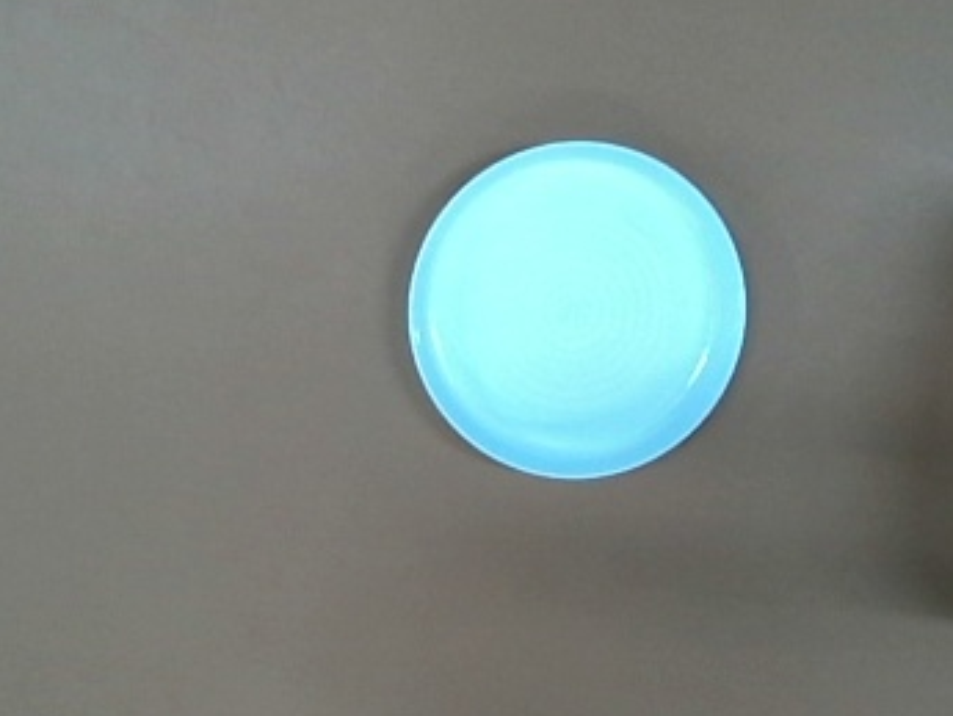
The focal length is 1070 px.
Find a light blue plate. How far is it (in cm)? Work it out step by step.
Pixel: (581, 302)
Opposite edges: (410, 309), (744, 309)
Size in pixels = 744 - 410 = 334 px
Physical size ~ 18.4 cm
Depth = focal length * physical size / size in pixels = 1070 * 18.4 / 334 = 58.9 cm
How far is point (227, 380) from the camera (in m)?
0.608
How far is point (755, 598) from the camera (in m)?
0.629
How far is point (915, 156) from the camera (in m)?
0.595
